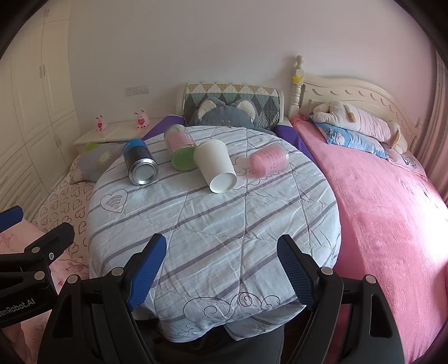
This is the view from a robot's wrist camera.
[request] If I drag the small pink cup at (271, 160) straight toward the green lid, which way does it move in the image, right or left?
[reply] Left.
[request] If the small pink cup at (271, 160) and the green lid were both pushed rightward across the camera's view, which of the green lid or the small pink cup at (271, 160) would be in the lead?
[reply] The small pink cup.
